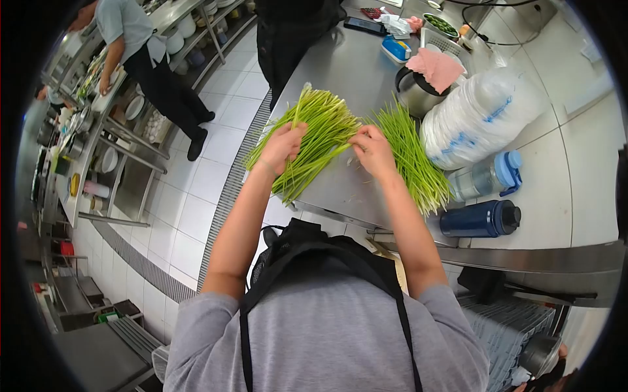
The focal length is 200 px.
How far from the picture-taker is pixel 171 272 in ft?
3.884

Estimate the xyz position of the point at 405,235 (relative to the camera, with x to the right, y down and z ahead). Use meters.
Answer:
(0.154, 0.079, 0.354)

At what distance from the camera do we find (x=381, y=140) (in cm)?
37.0

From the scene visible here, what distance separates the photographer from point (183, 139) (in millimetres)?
1414

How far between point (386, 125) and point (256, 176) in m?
0.351

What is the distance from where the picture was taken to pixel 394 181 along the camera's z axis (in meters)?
0.370

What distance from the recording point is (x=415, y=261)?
1.073 feet

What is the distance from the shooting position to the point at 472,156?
0.336 meters

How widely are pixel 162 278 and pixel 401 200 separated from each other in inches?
74.54

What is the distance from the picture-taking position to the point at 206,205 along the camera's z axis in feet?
4.269

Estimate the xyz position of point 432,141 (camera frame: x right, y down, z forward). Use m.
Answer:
(0.257, -0.124, 0.417)

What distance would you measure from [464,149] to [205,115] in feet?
5.815

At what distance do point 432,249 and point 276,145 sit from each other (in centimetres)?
33.2

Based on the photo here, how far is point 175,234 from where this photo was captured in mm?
1227

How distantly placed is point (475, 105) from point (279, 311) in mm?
402

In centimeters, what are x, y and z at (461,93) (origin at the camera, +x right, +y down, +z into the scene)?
(24.1, -17.6, 25.8)

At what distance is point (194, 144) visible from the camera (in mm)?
1331
